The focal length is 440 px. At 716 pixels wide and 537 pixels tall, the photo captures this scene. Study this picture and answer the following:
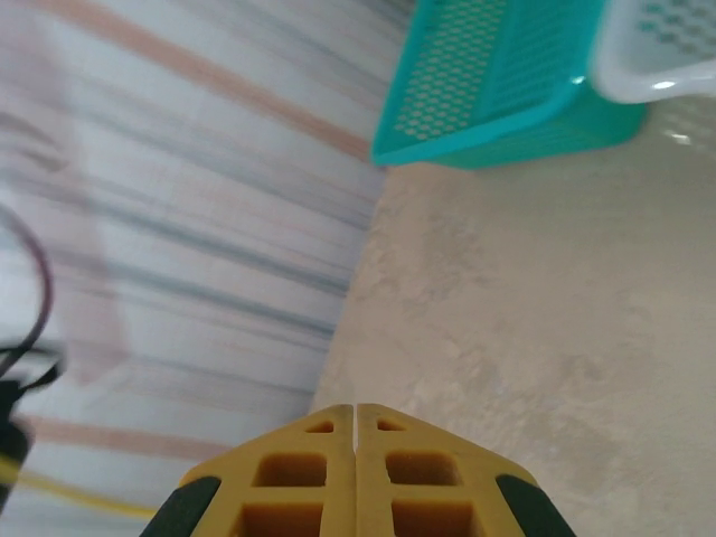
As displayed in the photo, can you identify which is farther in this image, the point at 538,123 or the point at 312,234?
the point at 312,234

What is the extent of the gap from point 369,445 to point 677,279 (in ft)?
0.91

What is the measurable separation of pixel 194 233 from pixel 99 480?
370 millimetres

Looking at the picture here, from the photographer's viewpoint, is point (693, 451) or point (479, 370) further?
point (479, 370)

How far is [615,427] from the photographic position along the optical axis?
272 mm

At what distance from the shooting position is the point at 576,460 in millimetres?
287

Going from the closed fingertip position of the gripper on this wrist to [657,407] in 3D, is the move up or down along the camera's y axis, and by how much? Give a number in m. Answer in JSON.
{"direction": "down", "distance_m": 0.049}

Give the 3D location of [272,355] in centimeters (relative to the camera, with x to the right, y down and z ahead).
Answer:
(-13.1, 14.1, 69.4)

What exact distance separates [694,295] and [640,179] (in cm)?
9.4

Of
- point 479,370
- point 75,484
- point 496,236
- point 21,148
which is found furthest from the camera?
point 75,484

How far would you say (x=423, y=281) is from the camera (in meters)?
0.50

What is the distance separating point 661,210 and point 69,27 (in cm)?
66.9

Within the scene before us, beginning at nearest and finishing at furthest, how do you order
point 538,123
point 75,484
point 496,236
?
point 538,123
point 496,236
point 75,484

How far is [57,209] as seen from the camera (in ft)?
1.83

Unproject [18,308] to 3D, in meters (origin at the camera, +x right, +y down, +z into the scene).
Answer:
(-0.425, 0.054, 0.552)

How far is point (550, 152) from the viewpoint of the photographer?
1.212 ft

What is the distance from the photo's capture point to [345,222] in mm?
725

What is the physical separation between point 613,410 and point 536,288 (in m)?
0.11

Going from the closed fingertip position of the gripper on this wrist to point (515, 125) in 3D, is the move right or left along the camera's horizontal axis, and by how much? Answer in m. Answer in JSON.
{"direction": "right", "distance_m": 0.102}

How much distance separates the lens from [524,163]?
0.42 meters

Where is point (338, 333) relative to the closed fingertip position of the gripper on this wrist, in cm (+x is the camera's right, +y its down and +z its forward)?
(-2.6, 6.7, 55.7)

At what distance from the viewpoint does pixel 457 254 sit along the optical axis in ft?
1.52

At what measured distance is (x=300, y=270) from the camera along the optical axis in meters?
0.70

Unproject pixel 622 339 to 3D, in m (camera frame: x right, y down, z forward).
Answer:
(0.174, 0.048, 0.285)

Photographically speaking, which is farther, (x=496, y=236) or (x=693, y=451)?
(x=496, y=236)

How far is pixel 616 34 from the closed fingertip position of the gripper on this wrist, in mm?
251

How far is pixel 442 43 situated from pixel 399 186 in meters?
0.20
